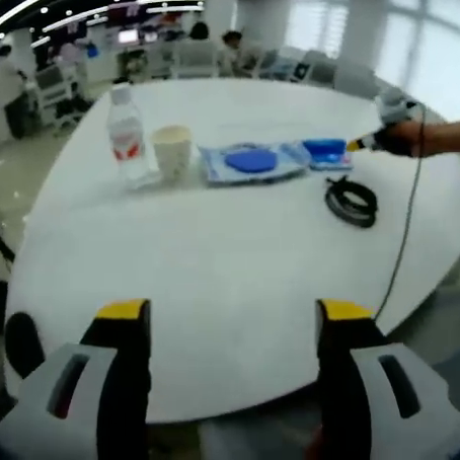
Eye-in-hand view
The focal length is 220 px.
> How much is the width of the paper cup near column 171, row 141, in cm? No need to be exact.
6 cm
